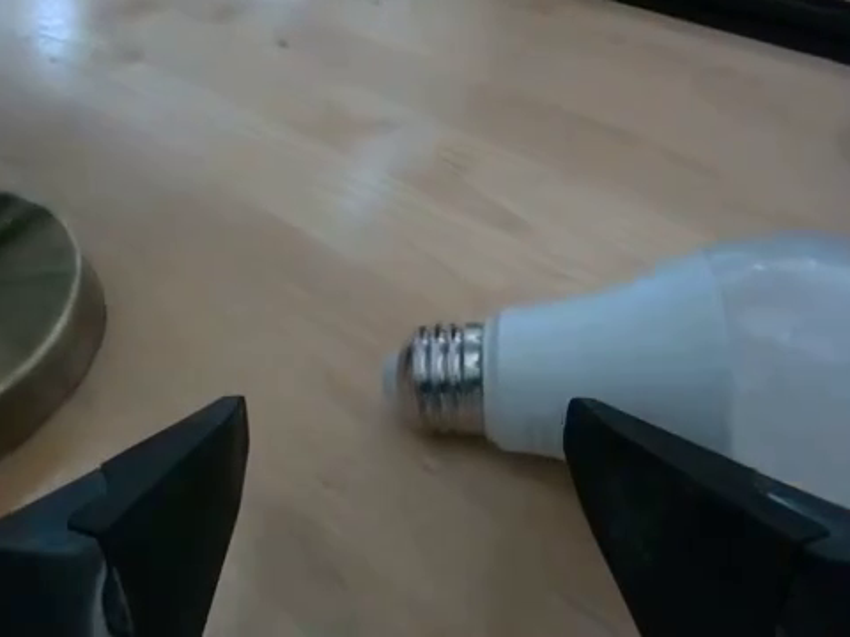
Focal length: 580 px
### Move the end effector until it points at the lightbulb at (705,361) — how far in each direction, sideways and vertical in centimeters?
5.3 centimetres right and 1.2 centimetres up.

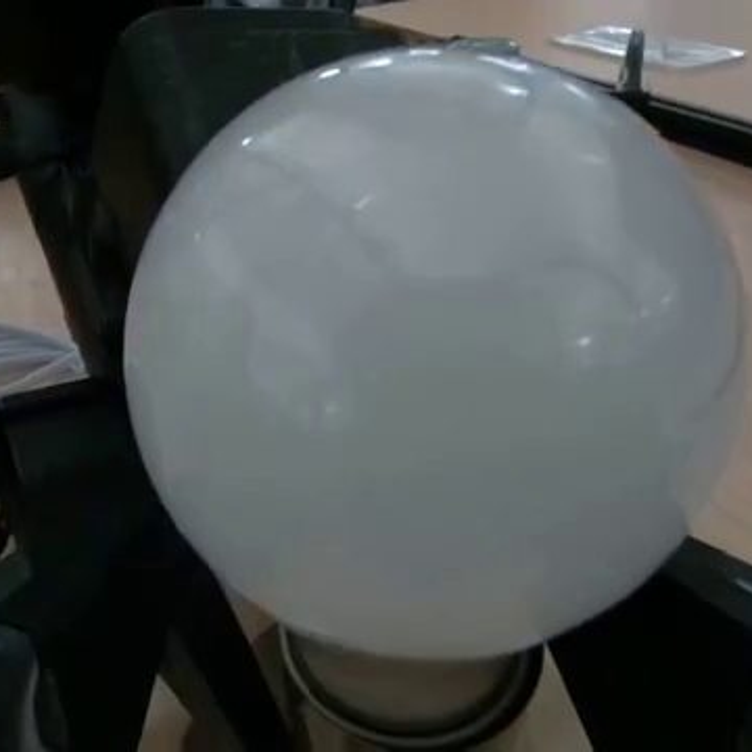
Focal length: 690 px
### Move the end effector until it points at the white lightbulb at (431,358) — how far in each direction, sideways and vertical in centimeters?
0.2 centimetres right and 3.7 centimetres up.

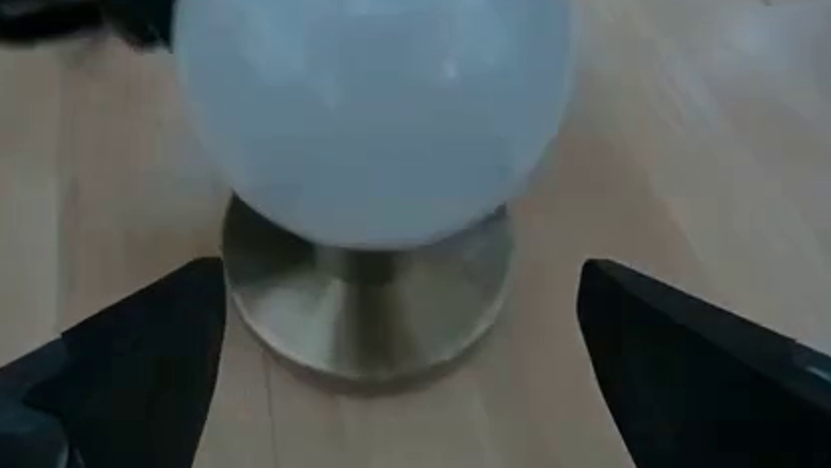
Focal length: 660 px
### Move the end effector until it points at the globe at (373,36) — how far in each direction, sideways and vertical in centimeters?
0.5 centimetres left and 3.9 centimetres up.

